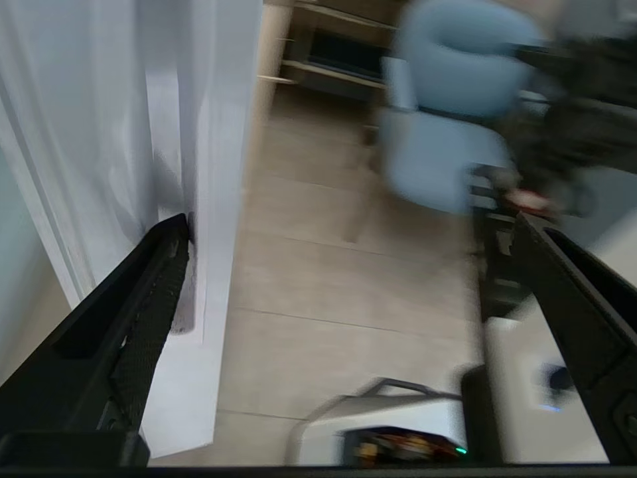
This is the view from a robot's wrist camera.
How far would I have to move to get from the point at 435,153 to the point at 352,163 in a straight line? Report lengths in metres. Use a full sentence.
Taking depth into account, the point at 435,153 and the point at 352,163 are 0.66 meters apart.
distance from camera to the point at 338,121? Report lengths in metres. Tell me briefly.
The point at 338,121 is at a depth of 2.30 meters.
How much further away from here is the point at 352,163 than the point at 435,153? Report lengths in metres. Use a full sentence.
Along the optical axis, the point at 352,163 is offset behind the point at 435,153 by 0.60 meters.
For this image, determine the depth of the point at 417,236. Report lengths in metres. Use a full sentence.
Seen from the camera, the point at 417,236 lies at a depth of 1.97 meters.
